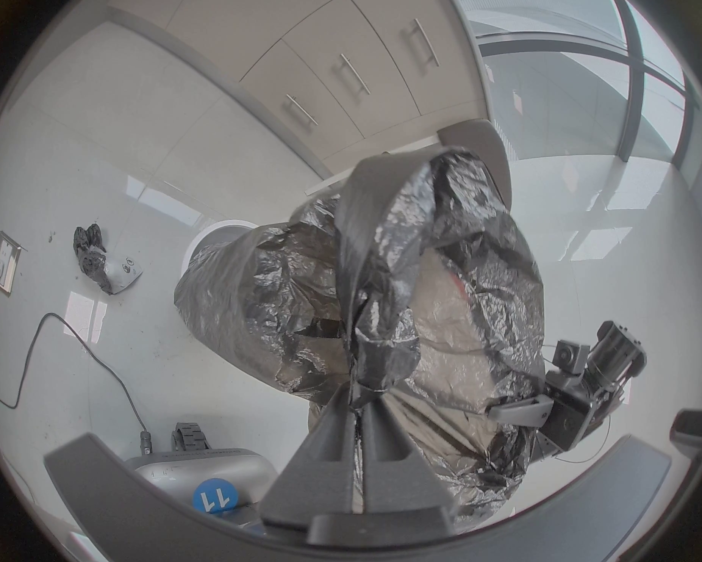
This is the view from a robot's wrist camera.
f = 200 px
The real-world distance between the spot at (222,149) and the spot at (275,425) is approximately 100.3 centimetres.
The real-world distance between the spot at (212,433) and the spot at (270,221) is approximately 74.0 centimetres.
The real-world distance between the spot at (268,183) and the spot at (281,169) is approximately 10.8 centimetres.
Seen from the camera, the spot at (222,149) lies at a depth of 51.6 centimetres.
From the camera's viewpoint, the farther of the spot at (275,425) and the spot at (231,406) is the spot at (275,425).
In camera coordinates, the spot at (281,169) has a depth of 72.8 centimetres.
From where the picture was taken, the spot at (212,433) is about 41.7 centimetres away.
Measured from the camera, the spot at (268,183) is 67.6 centimetres away.
